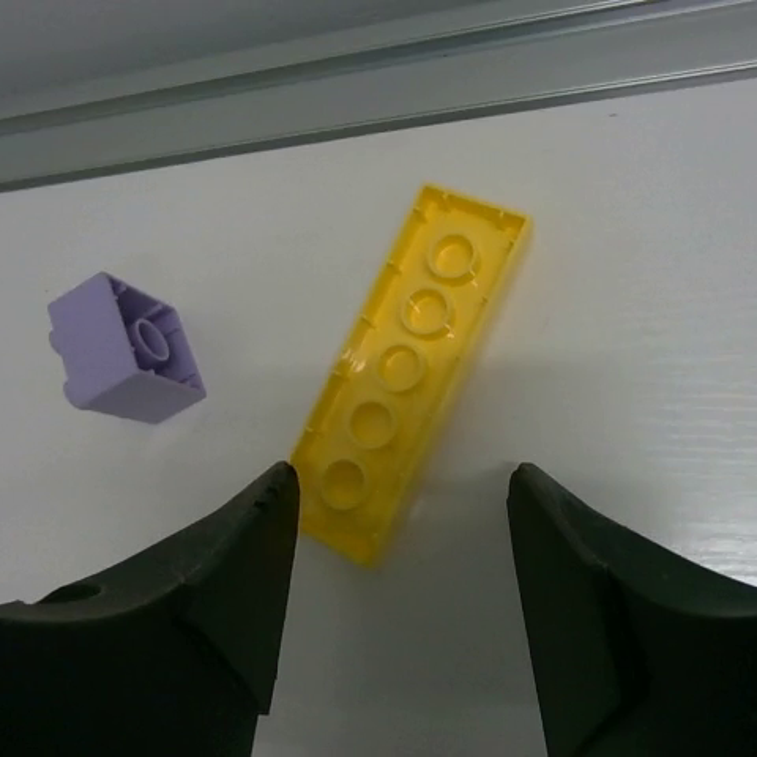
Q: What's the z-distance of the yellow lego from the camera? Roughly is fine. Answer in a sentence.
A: In this image, the depth of the yellow lego is roughly 16 cm.
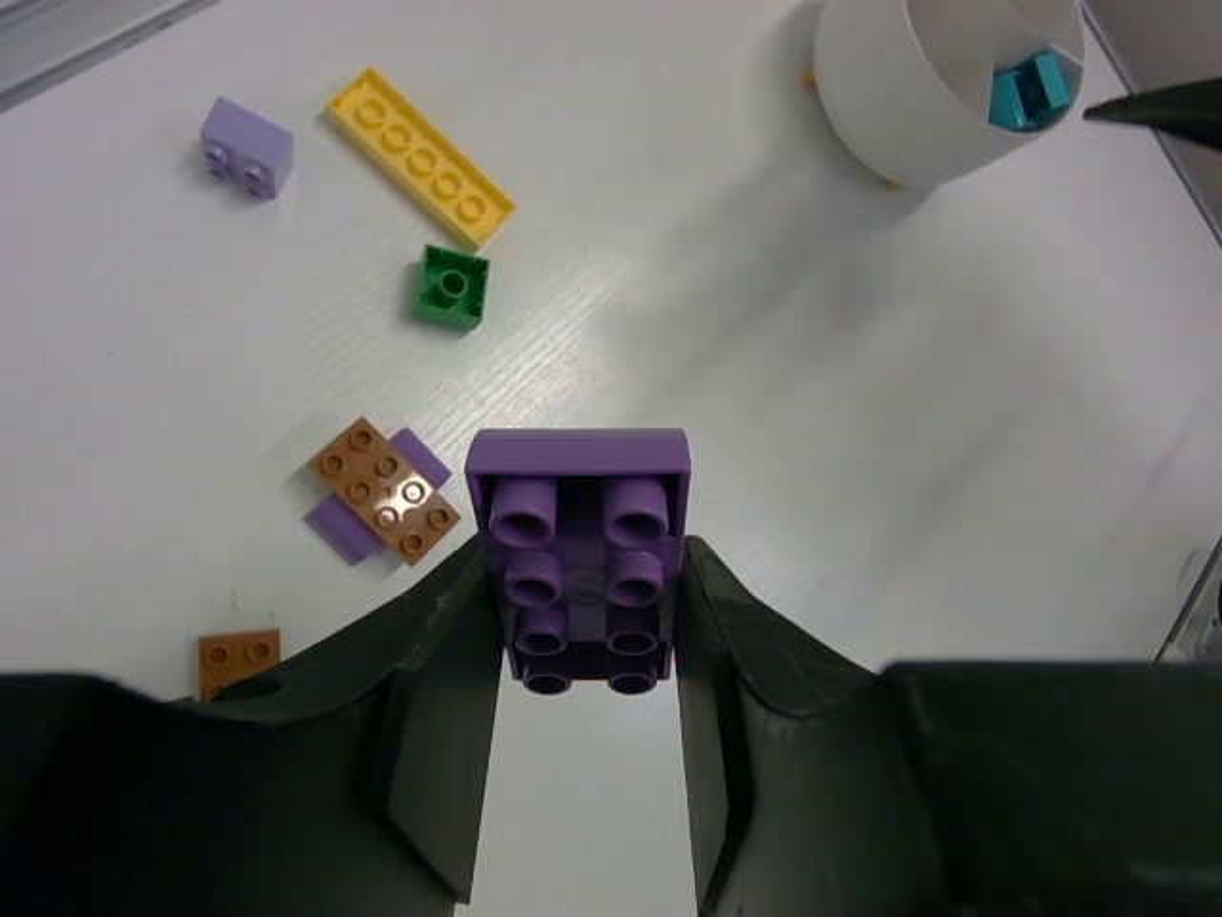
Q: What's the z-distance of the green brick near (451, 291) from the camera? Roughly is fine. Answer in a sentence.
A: In this image, the depth of the green brick near (451, 291) is roughly 37 cm.
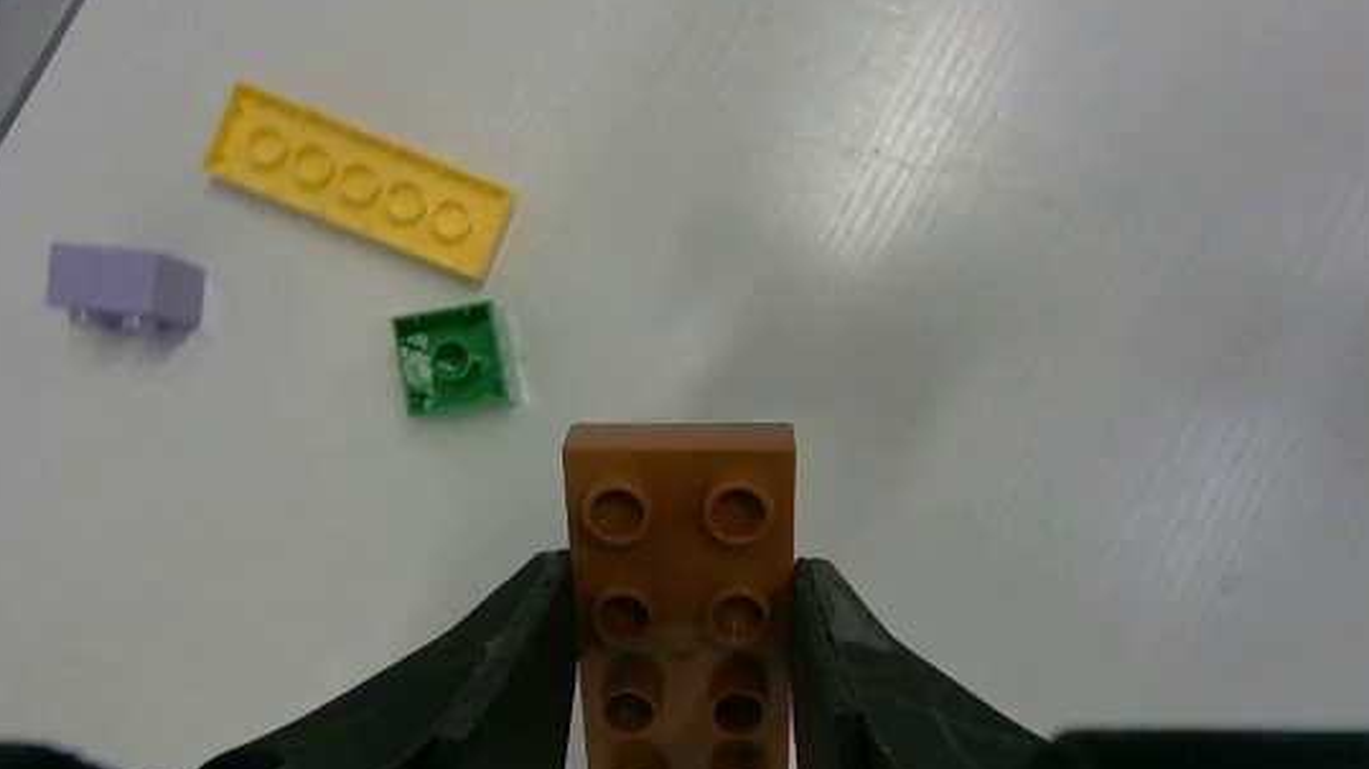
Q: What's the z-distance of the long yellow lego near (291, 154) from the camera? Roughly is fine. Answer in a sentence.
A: In this image, the depth of the long yellow lego near (291, 154) is roughly 32 cm.
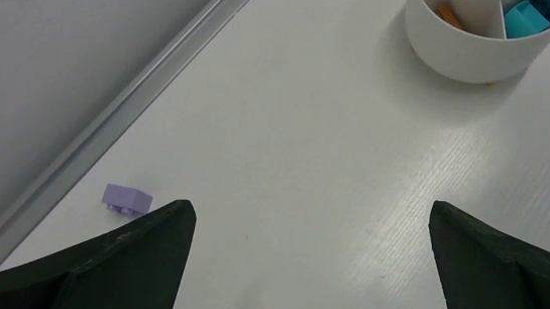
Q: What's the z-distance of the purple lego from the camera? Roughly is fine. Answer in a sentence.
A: In this image, the depth of the purple lego is roughly 36 cm.
